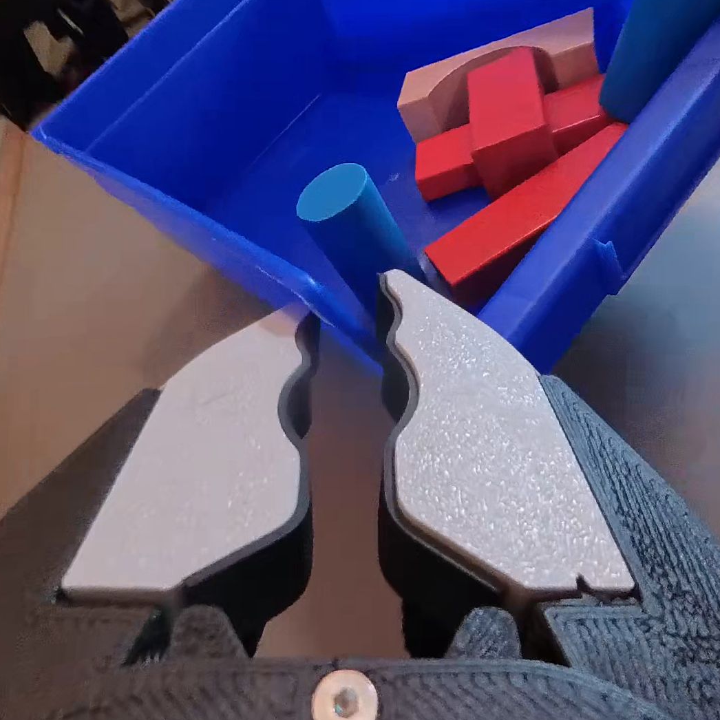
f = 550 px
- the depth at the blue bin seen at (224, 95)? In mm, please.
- approx. 331mm
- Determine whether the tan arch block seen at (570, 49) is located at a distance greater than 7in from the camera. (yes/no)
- yes
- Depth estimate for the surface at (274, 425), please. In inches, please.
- approx. 3.4in
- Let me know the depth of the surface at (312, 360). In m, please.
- approx. 0.117m
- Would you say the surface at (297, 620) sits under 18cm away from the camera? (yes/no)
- no
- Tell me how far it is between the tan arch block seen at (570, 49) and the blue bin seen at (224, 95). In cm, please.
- approx. 20.6cm
